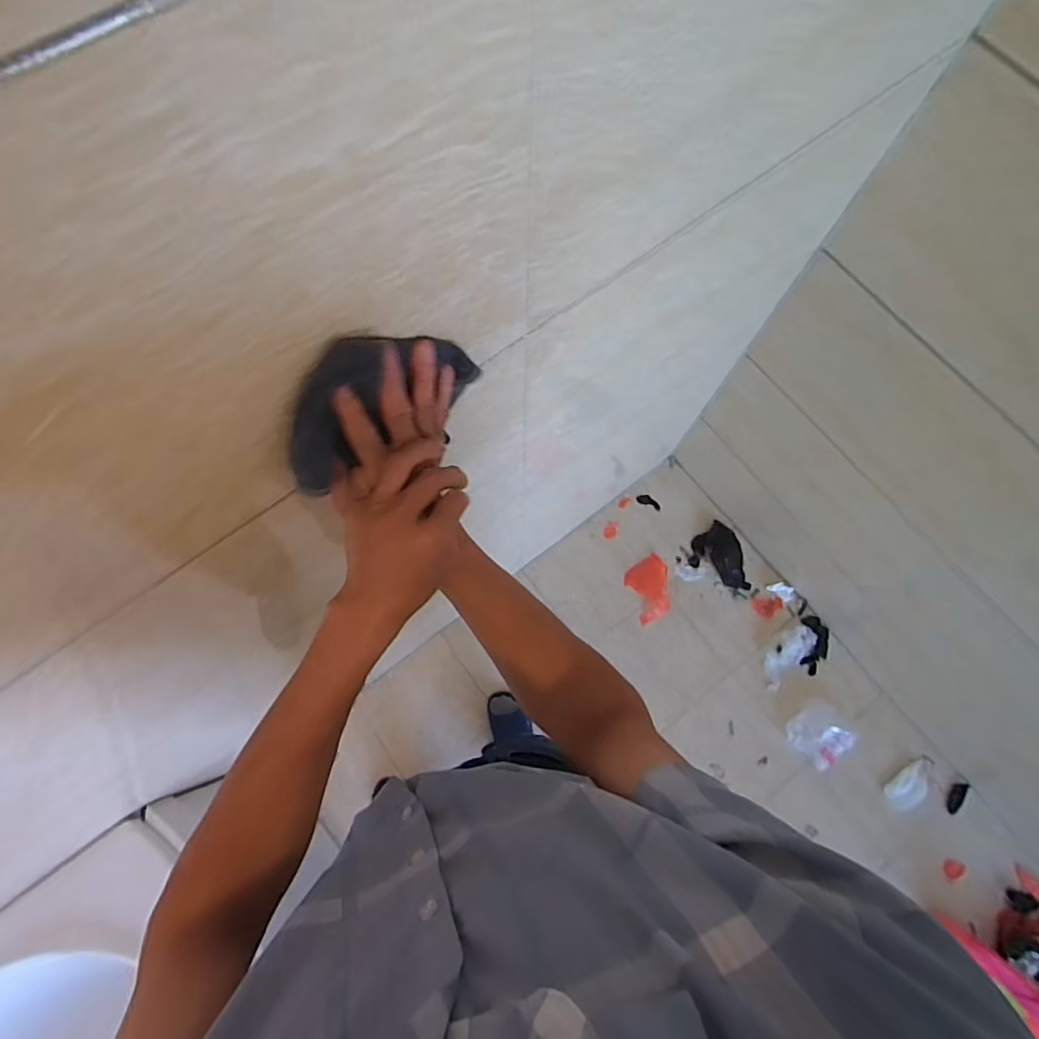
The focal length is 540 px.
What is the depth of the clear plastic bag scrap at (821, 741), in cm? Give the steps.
Edges: (798, 712), (841, 759)
Physical size ~ 17.1 cm
Apparent size = sqrt((841 - 798)**2 + (759 - 712)**2) = 64 px
Distance = focal length * physical size / apparent size = 540 * 17.1 / 64 = 144.3 cm
